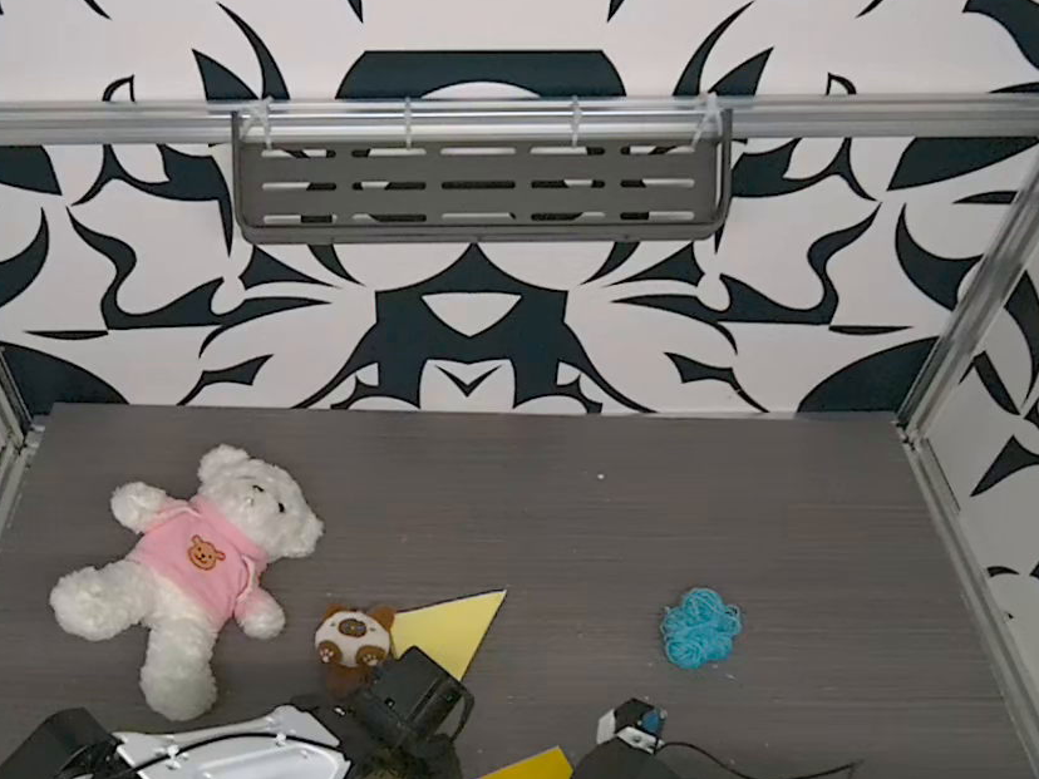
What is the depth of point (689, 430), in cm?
123.5
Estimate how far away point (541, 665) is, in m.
1.000
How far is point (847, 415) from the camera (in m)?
1.261
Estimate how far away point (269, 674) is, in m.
0.986
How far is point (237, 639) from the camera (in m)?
1.011
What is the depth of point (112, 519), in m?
0.978
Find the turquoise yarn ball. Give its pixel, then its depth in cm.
(698, 631), 99.9 cm
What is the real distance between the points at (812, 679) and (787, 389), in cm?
42.3
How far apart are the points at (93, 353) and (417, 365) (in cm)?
40.3
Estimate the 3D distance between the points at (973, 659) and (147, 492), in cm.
89.5
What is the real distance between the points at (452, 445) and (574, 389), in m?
0.176
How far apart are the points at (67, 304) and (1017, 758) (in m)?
1.142
